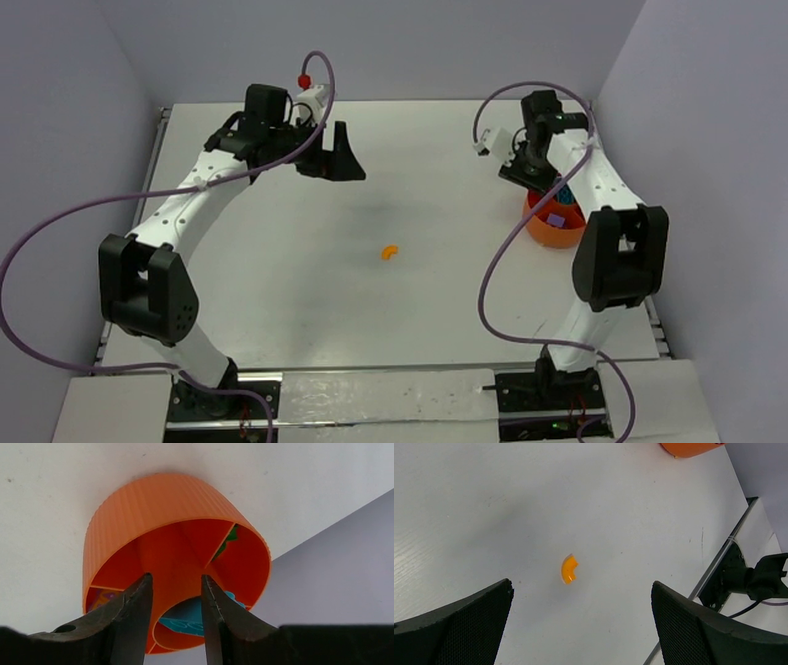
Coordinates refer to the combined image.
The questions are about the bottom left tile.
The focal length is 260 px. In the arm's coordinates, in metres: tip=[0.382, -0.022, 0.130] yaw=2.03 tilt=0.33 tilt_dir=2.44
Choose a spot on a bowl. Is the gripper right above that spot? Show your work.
Bowl: at (159, 508)
Spot straight below the gripper: (141, 482)
Gap right in the picture ≈ 0.002 m
Gap up in the picture ≈ 0.017 m (as if seen from straight overhead; perspective puts the point's pixel below the landing spot)
Picture right, in the arm's axes = (cos(yaw), sin(yaw)) = (cos(2.03), sin(2.03)) = (-0.443, 0.896)
Picture up, in the arm's axes = (-sin(yaw), cos(yaw)) = (-0.896, -0.443)
Move = gap right × picture right + gap up × picture up = 0.002 × (-0.443, 0.896) + 0.017 × (-0.896, -0.443) = (-0.016, -0.006) m
Target = tip + move = (0.382, -0.022) + (-0.016, -0.006) = (0.366, -0.028) m
Length of the move = √((-0.016)² + (-0.006)²) = 0.017 m
Lined up (within 0.02 m)? 0.017 < 0.02, so yes
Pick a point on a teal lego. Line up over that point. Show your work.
Teal lego: at (190, 620)
Spot straight below the gripper: (141, 482)
Gap right in the picture ≈ 0.006 m
Gap up in the picture ≈ -0.037 m
Picture right, in the arm's axes = (cos(yaw), sin(yaw)) = (cos(2.03), sin(2.03)) = (-0.443, 0.896)
Picture up, in the arm's axes = (-sin(yaw), cos(yaw)) = (-0.896, -0.443)
Move = gap right × picture right + gap up × picture up = 0.006 × (-0.443, 0.896) + (-0.037) × (-0.896, -0.443) = (0.030, 0.022) m
Target = tip + move = (0.382, -0.022) + (0.030, 0.022) = (0.412, 0.000) m
Length of the move = √(0.030² + 0.022²) = 0.037 m
Lined up to begin with (within 0.02 m)? 0.037 ≥ 0.02, so no
